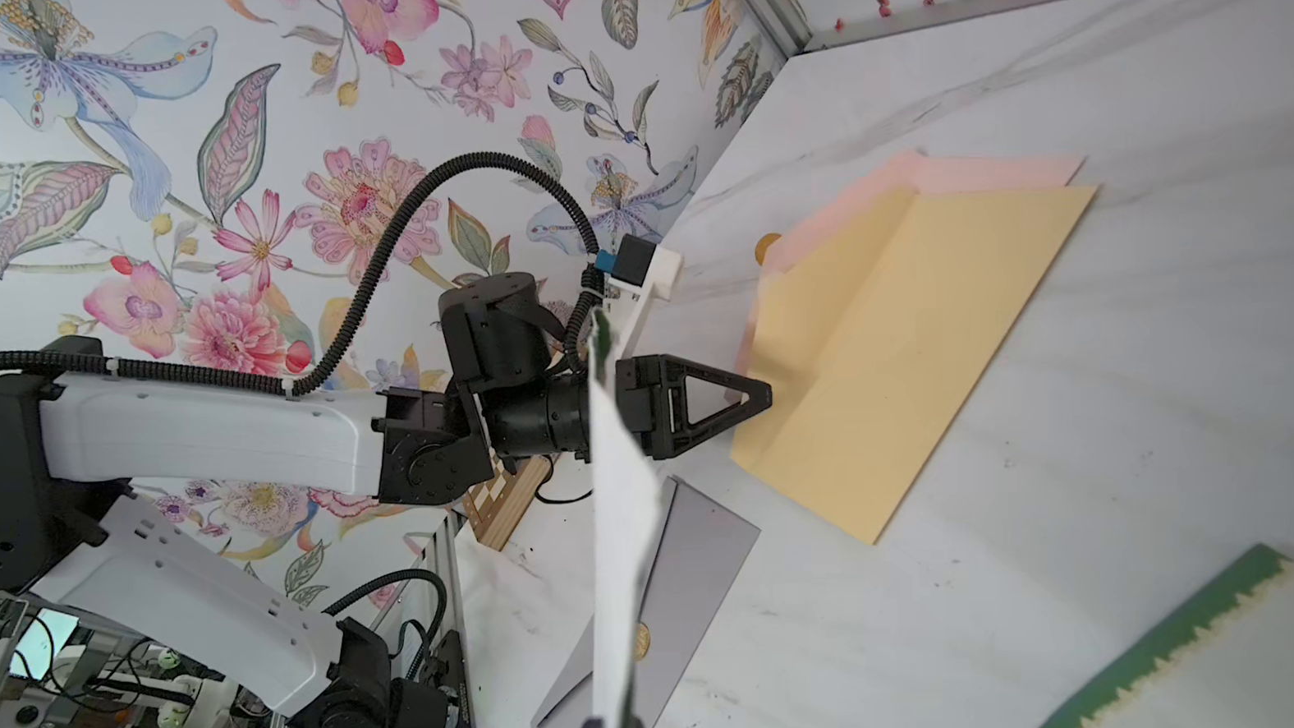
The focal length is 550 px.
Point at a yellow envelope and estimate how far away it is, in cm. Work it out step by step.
Location: (887, 317)
Edges: (774, 487), (957, 194)
Size in the image = sqrt((957 - 774)^2 + (487 - 194)^2) = 345 px
True size ≈ 22.0 cm
Depth = focal length * true size / size in the image = 550 * 22.0 / 345 = 35.1 cm
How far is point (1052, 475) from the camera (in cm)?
25.7
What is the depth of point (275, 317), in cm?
65.4
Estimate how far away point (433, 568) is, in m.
0.784
